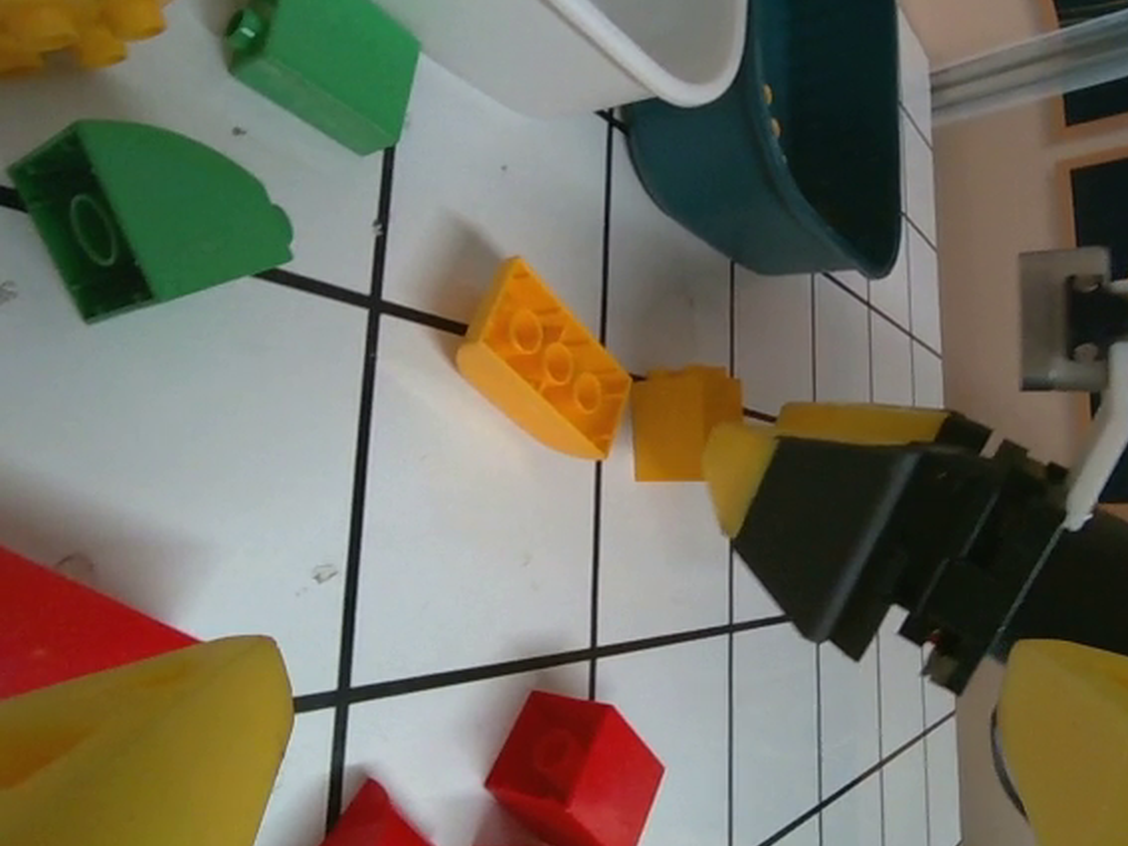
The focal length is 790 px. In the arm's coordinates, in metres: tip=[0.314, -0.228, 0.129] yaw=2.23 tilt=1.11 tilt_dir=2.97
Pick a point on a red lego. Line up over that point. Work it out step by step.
Red lego: at (577, 775)
Where the gripper would land: (154, 618)
Offset right in the image ≈ 0.104 m
Offset up in the image ≈ -0.049 m
Image right, in the arm's axes = (cos(yaw), sin(yaw)) = (cos(2.23), sin(2.23)) = (-0.612, 0.790)
Image up, in the arm's axes = (-sin(yaw), cos(yaw)) = (-0.790, -0.612)
Move = offset right × image right + offset up × image up = 0.104 × (-0.612, 0.790) + (-0.049) × (-0.790, -0.612) = (-0.025, 0.112) m
Target = tip + move = (0.314, -0.228) + (-0.025, 0.112) = (0.289, -0.116) m
Distance to move = √((-0.025)² + 0.112²) = 0.115 m
Lined up to begin with (within 0.02 m)? 0.115 ≥ 0.02, so no
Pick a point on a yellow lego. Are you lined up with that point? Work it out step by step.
Yellow lego: at (528, 355)
Where the gripper would land: (154, 618)
Offset right in the image ≈ 0.085 m
Offset up in the image ≈ 0.068 m
Image right, in the arm's axes = (cos(yaw), sin(yaw)) = (cos(2.23), sin(2.23)) = (-0.612, 0.790)
Image up, in the arm's axes = (-sin(yaw), cos(yaw)) = (-0.790, -0.612)
Move = offset right × image right + offset up × image up = 0.085 × (-0.612, 0.790) + 0.068 × (-0.790, -0.612) = (-0.106, 0.026) m
Target = tip + move = (0.314, -0.228) + (-0.106, 0.026) = (0.208, -0.202) m
Distance to move = √((-0.106)² + 0.026²) = 0.109 m
Lined up (within 0.02 m)? 0.109 ≥ 0.02, so no
